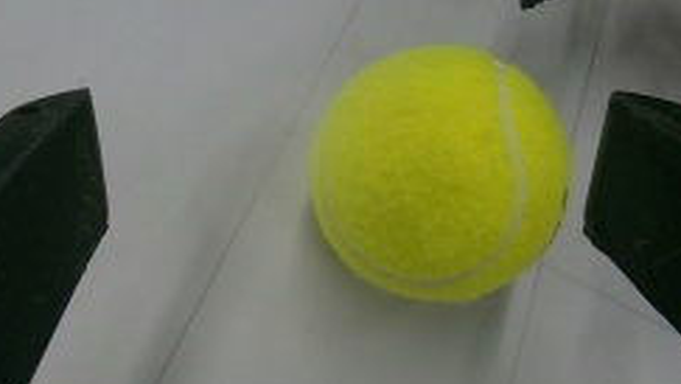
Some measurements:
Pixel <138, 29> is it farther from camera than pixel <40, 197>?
Yes
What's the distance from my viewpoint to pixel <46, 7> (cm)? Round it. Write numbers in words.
Nineteen centimetres
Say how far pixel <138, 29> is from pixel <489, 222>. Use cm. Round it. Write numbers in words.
Thirteen centimetres
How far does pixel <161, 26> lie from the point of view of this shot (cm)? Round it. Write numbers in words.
Twenty centimetres
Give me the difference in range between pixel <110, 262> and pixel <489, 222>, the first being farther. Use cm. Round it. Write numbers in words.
Three centimetres
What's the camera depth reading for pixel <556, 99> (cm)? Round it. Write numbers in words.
Twenty-three centimetres
